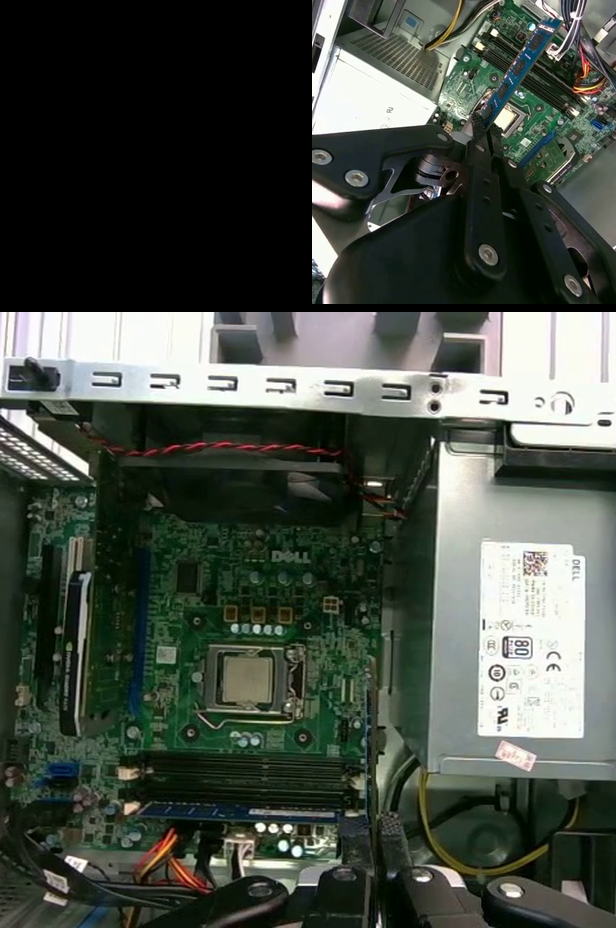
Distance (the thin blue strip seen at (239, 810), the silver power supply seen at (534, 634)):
21.7cm
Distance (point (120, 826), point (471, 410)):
32.3cm
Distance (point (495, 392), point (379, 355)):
20.5cm
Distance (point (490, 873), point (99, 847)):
24.9cm
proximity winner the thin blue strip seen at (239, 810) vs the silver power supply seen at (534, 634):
The silver power supply
